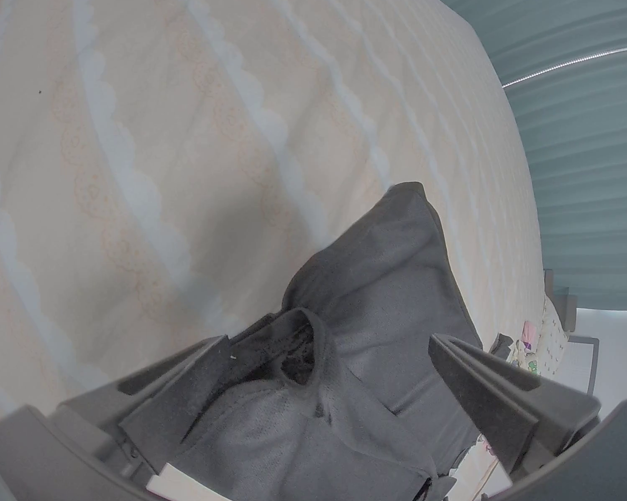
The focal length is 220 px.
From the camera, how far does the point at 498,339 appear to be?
13.12 inches

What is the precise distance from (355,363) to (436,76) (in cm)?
37.7

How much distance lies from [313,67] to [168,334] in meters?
0.19

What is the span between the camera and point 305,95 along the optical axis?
0.414 ft

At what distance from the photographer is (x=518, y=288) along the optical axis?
42.8cm

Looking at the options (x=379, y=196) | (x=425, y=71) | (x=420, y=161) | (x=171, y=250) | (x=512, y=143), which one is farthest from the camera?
(x=512, y=143)

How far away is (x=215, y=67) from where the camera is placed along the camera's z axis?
96 mm

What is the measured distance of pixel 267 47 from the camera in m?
0.11

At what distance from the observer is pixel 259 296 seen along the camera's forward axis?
11.7 centimetres

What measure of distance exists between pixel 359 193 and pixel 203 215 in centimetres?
10.3

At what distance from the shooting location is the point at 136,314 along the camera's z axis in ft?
0.28

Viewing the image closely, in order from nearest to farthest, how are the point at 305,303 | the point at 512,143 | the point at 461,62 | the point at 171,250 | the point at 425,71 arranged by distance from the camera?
the point at 171,250
the point at 305,303
the point at 425,71
the point at 461,62
the point at 512,143

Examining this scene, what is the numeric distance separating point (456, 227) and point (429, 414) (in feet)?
0.74

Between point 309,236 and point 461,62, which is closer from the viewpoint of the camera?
point 309,236

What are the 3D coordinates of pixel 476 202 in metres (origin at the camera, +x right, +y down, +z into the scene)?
(0.239, -0.069, 0.263)

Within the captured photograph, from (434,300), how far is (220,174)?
0.21 m

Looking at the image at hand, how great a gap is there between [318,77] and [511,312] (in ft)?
1.97

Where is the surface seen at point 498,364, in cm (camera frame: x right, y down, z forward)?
(6.4, 4.2, 5.6)

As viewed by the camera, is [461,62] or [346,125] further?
[461,62]

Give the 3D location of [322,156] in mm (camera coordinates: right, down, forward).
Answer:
(6, -62, 134)

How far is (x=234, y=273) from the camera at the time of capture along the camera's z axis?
0.360ft

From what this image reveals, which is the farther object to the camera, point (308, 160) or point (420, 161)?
point (420, 161)

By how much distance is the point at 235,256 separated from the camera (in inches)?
4.32
